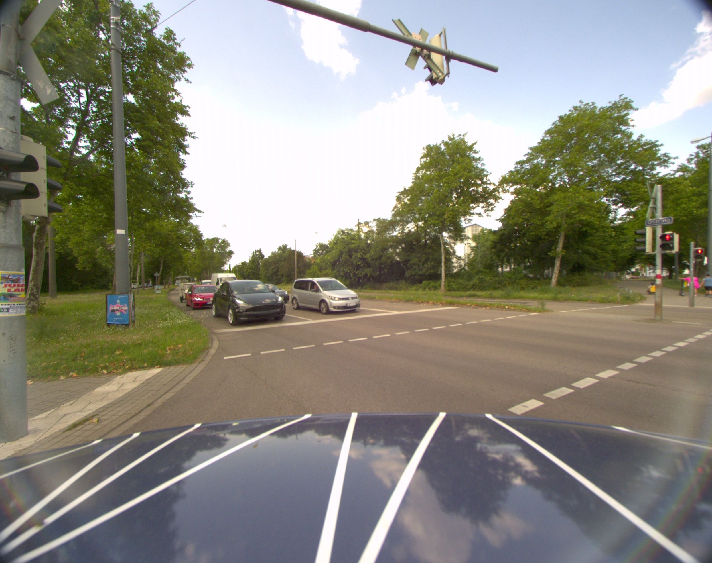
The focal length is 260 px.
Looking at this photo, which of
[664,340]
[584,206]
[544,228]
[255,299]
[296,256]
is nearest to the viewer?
[664,340]

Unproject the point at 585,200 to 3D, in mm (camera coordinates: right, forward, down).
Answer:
(14546, 16547, -5091)

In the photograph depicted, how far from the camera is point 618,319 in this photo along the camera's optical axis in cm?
936

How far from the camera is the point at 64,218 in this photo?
16.6 metres

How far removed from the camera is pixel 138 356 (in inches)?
222

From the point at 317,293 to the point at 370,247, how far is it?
908 inches

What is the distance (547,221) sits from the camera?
20.7 m

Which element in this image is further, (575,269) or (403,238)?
(575,269)

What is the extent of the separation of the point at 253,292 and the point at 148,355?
5.62 m

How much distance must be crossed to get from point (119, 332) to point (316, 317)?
651 cm

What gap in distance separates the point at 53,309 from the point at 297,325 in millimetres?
14951

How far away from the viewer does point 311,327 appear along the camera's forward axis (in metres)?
9.19

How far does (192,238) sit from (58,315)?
26.2 m

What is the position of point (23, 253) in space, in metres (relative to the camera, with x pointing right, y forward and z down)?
(-39.97, 31.30, -3.40)

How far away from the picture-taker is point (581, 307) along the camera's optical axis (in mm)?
13959

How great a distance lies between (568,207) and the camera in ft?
55.0

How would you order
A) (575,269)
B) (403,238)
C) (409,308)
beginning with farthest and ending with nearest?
(575,269), (403,238), (409,308)

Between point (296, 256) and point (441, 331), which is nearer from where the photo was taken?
point (441, 331)

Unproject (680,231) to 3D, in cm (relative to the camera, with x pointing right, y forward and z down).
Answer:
(3837, 3089, -591)

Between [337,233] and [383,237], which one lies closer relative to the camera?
[383,237]

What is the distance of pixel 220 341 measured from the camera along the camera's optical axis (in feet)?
24.3

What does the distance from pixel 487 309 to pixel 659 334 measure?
5.41 m

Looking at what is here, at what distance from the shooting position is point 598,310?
12.4 metres
